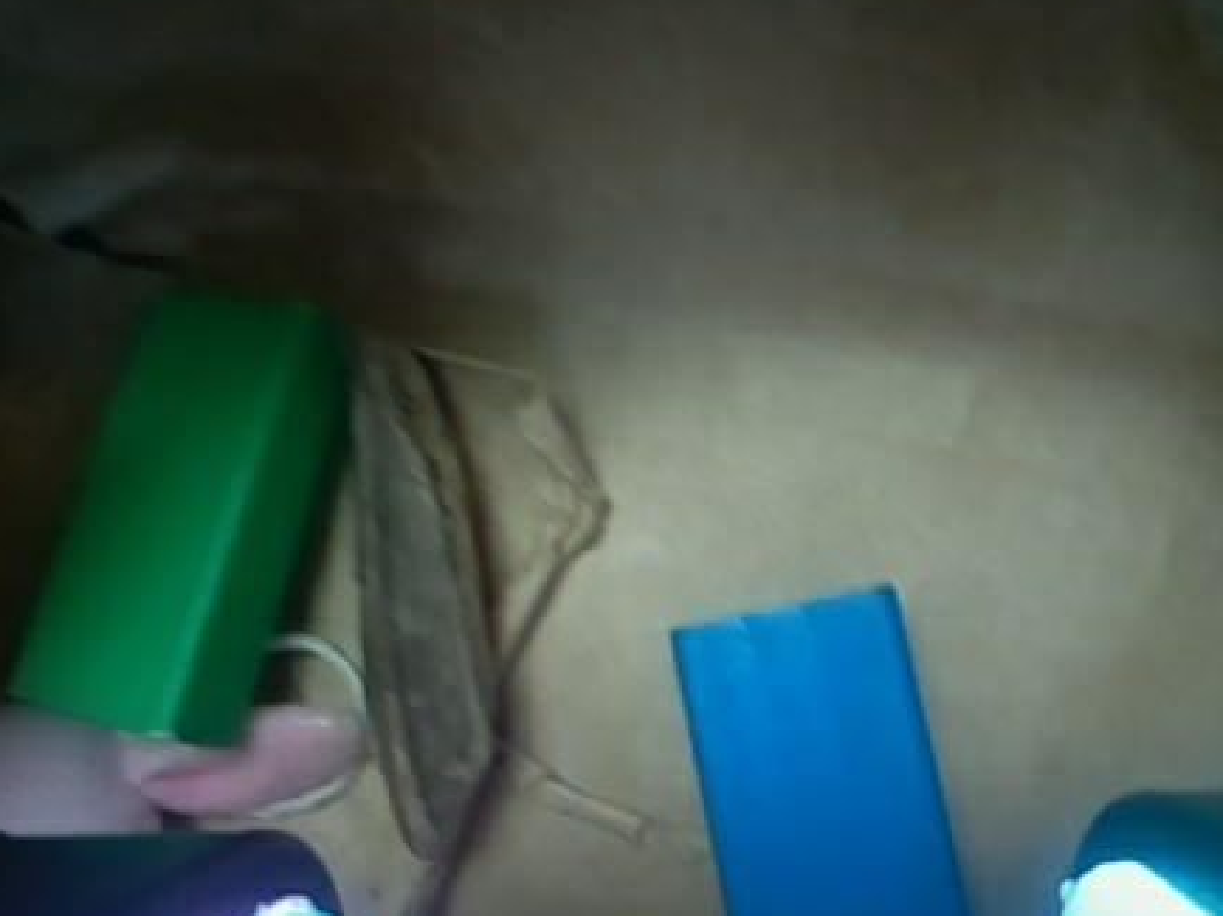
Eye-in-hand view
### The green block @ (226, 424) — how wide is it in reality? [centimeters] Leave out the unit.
3.1

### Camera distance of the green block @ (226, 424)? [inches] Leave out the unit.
4.9

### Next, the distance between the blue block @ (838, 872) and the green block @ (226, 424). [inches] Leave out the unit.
3.9

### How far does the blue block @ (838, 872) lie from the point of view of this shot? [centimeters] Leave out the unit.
11.3

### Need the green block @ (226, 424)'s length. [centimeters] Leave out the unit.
6.1

